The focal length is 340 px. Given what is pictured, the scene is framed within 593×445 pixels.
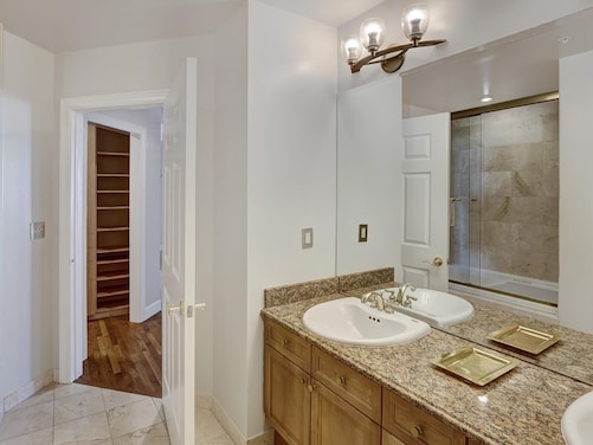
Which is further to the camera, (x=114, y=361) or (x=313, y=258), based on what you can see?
(x=114, y=361)

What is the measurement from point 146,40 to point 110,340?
2.60 meters

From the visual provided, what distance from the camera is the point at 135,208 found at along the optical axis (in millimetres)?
3488

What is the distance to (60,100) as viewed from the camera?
2247 millimetres

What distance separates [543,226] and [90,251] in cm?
383

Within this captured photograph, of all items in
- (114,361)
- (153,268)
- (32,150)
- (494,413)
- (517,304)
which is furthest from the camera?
(153,268)

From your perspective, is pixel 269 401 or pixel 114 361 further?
pixel 114 361

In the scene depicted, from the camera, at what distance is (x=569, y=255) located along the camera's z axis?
1.22 m

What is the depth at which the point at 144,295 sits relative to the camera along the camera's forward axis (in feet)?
11.7

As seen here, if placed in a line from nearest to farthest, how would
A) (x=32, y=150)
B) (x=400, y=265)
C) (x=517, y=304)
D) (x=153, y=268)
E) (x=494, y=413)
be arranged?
1. (x=494, y=413)
2. (x=517, y=304)
3. (x=400, y=265)
4. (x=32, y=150)
5. (x=153, y=268)

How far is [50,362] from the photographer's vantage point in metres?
2.31

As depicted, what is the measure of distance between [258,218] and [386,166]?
0.73 meters

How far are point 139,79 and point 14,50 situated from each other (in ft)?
2.51

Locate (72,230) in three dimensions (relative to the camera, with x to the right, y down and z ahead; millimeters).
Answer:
(-1587, 55, 2291)

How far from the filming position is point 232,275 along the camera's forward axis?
190 cm

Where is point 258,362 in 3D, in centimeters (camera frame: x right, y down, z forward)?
(-21, 75, 183)

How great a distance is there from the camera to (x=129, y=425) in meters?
1.96

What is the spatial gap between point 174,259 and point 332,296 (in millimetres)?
902

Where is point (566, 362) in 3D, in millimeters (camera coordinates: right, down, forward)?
(846, 444, 1173)

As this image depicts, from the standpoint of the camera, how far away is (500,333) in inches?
54.0

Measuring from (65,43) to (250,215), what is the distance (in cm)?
176

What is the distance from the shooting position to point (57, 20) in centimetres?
186

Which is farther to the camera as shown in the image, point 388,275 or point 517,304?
point 388,275
